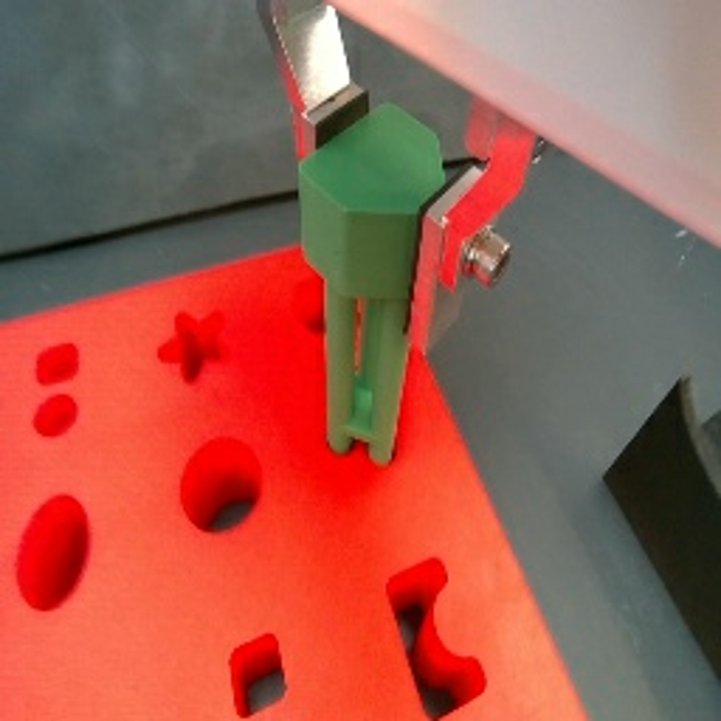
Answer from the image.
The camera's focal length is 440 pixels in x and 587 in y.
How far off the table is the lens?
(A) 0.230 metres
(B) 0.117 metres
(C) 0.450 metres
A
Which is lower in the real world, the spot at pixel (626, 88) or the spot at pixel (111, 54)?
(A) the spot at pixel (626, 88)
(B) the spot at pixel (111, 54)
B
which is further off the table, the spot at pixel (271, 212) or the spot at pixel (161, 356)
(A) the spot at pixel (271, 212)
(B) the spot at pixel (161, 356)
B
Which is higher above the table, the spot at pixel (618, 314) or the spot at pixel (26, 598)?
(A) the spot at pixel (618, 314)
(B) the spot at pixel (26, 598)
B
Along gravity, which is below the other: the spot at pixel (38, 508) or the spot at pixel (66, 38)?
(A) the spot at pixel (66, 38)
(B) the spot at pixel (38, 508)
B
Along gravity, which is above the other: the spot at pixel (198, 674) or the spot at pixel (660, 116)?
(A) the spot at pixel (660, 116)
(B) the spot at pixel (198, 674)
A
